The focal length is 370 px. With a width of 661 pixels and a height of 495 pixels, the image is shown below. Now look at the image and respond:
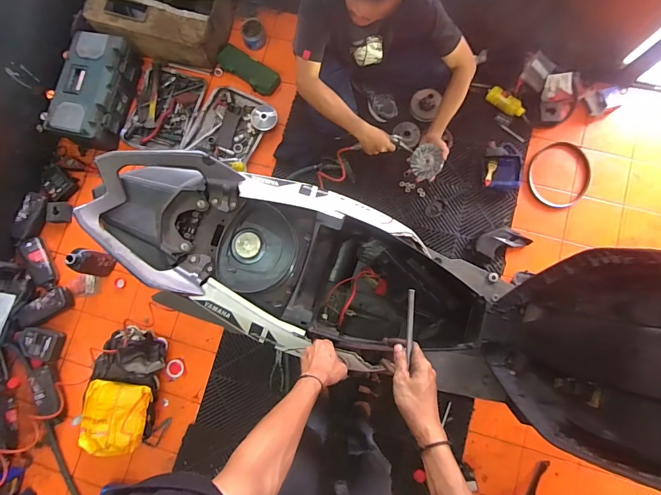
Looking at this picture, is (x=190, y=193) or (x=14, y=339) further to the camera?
(x=14, y=339)

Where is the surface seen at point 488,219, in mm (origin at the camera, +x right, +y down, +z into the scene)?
(598, -107, 1466)

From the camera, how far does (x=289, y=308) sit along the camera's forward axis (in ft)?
2.50

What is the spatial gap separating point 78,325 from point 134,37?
1155 mm

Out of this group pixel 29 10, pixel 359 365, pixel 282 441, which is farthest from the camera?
pixel 29 10

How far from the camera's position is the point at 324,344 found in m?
0.75

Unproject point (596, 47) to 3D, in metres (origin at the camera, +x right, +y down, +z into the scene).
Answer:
(0.953, -0.721, 1.412)

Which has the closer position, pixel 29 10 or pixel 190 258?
pixel 190 258

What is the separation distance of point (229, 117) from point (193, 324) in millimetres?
863

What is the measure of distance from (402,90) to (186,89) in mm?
894

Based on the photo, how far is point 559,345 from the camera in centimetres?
72.8

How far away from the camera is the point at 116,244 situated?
25.89 inches

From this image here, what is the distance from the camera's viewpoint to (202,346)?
141.1cm

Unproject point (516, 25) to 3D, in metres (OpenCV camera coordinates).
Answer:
(0.688, -0.832, 1.442)

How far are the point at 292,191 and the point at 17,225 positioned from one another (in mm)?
1259

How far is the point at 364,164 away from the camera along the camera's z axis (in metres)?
1.51

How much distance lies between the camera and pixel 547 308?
2.459 ft

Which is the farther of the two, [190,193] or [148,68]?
[148,68]

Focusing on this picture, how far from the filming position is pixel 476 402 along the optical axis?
4.521 feet

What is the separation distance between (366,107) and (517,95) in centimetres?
60.3

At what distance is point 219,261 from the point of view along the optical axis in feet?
2.55

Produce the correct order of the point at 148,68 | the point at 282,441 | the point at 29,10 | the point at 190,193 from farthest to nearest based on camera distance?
the point at 148,68, the point at 29,10, the point at 190,193, the point at 282,441

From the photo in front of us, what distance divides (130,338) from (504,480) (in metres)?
1.40
